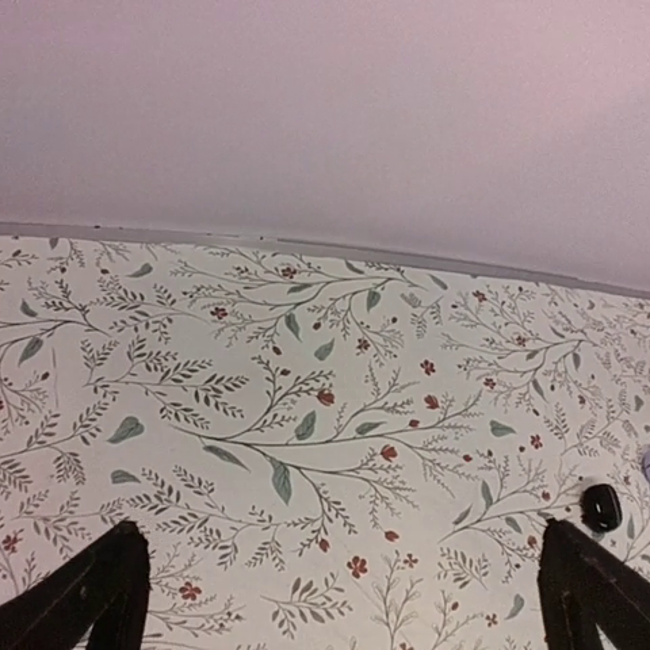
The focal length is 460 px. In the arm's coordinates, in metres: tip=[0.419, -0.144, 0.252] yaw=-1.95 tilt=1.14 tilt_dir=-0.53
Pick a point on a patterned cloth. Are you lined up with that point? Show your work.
Patterned cloth: pixel (341, 446)
Spot straight below the gripper: (233, 600)
Gap right in the image: about 0.080 m
Gap up in the image: about 0.135 m
Image right, in the arm's axes = (cos(yaw), sin(yaw)) = (cos(-1.95), sin(-1.95)) = (-0.370, -0.929)
Image up, in the arm's axes = (-sin(yaw), cos(yaw)) = (0.929, -0.370)
Move = gap right * image right + gap up * image up = 0.080 * (-0.370, -0.929) + 0.135 * (0.929, -0.370) = (0.096, -0.124) m
Goal = tip + move = (0.419, -0.144) + (0.096, -0.124) = (0.515, -0.268) m
Length of the move = sqrt(0.096^2 + (-0.124)^2) = 0.157 m
Lined up (within 0.02 m)? 0.157 >= 0.02, so no
